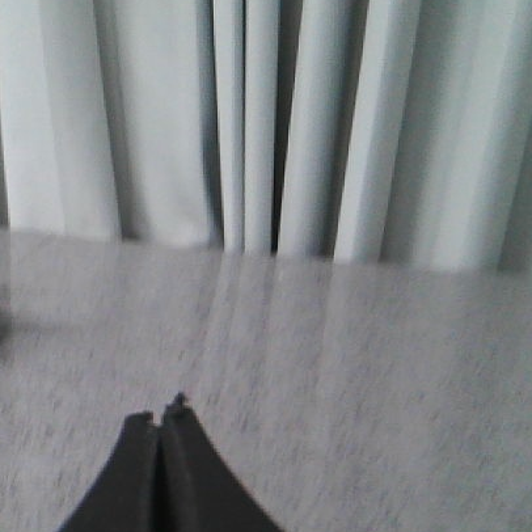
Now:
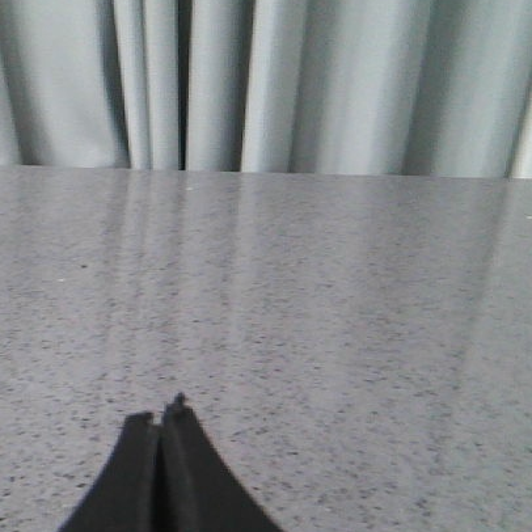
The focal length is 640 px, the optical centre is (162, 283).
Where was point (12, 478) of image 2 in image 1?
out of view
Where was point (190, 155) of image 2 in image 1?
[283, 237]
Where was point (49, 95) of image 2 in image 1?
[152, 177]
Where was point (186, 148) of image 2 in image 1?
[279, 231]
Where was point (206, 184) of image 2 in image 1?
[298, 271]
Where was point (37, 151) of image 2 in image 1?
[137, 230]
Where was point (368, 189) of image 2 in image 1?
[462, 288]
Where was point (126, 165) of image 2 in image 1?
[220, 248]
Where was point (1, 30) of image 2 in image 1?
[115, 120]
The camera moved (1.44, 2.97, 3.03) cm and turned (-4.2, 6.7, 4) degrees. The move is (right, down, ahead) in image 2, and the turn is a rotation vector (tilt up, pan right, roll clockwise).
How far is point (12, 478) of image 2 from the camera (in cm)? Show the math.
Same point in image 1: out of view, so can't triangulate
Estimated depth ≈ 23.4 cm
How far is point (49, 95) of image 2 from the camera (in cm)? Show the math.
Same point in image 1: (152, 177)
Lens distortion: small
With the camera's turn undone = (152, 177) rotated by (4.2, -6.7, -4) degrees = (67, 130)
Parallax in y = 130 − 95 = 35 px
Pixels from centre = 130 − 283 = -153 px
Depth = (focal length × move down − pixels from centre × move ahead) / parallax = (640 × 2.97 − (-153) × 3.03) / 35 = (1900.8 − (-463.59)) / 35 = 2364.39 / 35 = 67.6 cm
